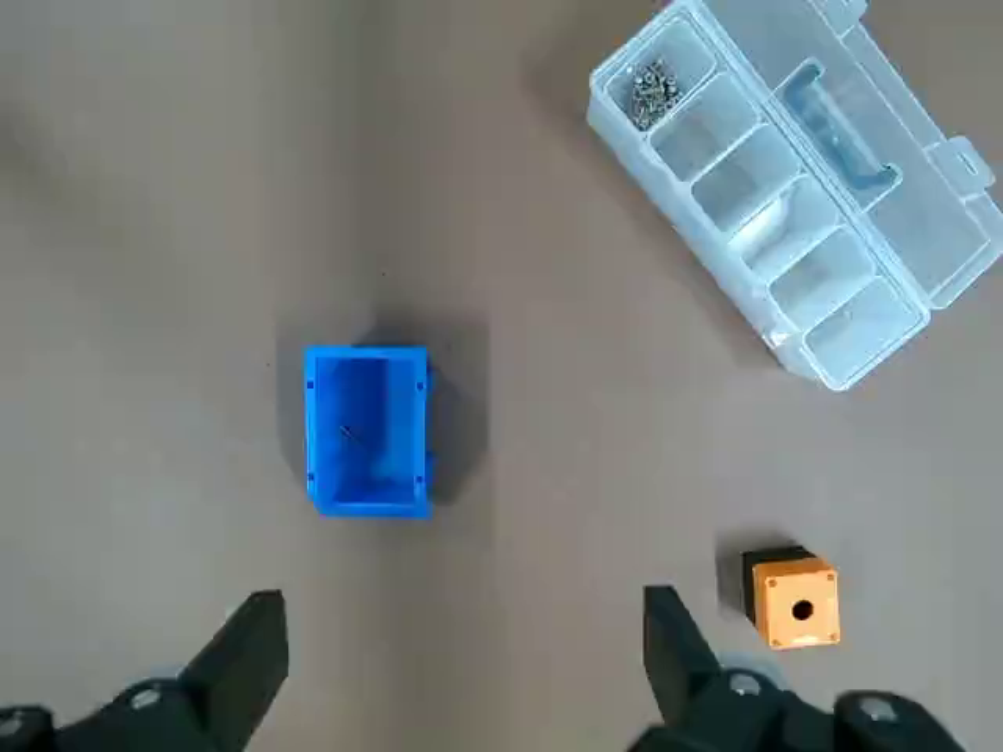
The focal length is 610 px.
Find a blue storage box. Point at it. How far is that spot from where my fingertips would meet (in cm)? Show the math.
Where the fingertips would meet: pixel (470, 591), depth ≈ 15.6 cm
Blue storage box: pixel (364, 392), depth ≈ 63.9 cm
Ahead = object depth − fingertip depth = 63.9 − 15.6 = 48.3 cm
Right of the fingertips ≈ -13.8 cm
Down from the fingertips ≈ -4.0 cm
Distance = √(ahead² + right² + down²) = √(48.3² + (-13.8)² + (-4.0)²) = 50.4 cm
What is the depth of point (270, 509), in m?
0.656
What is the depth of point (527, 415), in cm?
64.0
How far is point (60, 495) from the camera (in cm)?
65.7
